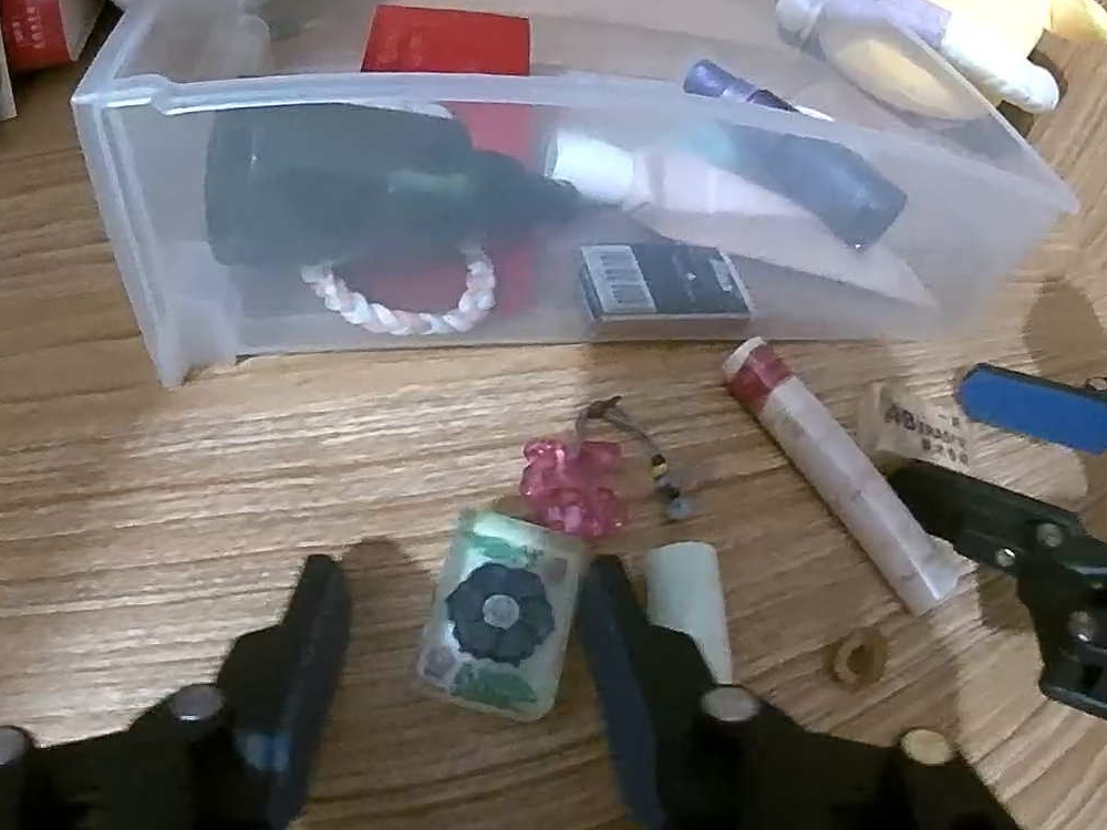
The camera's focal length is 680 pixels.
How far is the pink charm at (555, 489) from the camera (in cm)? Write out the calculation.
Actual span ≈ 2.1 cm
Opposite edges: (520, 489), (611, 489)
Span in pixels = 611 - 520 = 91 px
Depth = focal length × actual span / span in pixels = 680 × 2.1 / 91 = 15.7 cm
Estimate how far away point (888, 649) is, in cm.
13.2
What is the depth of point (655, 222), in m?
0.136
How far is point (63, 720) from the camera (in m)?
0.104
